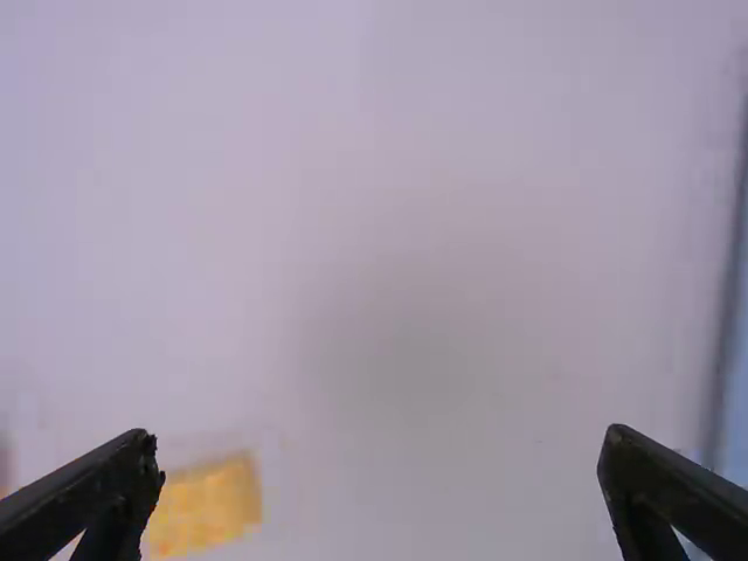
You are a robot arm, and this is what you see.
Which way and how far, horizontally and vertically, to line the fingers up with the yellow block near (205, 506)?
(A) left: 84 millimetres / down: 121 millimetres
(B) left: 84 millimetres / up: 121 millimetres
(C) right: 84 millimetres / down: 121 millimetres
(D) right: 84 millimetres / up: 121 millimetres
A
How far ahead of your fingertips is the yellow block near (205, 506), counting only the way the gripper faces?
(A) 54 millimetres
(B) 24 millimetres
(C) 36 millimetres
(D) 82 millimetres
D
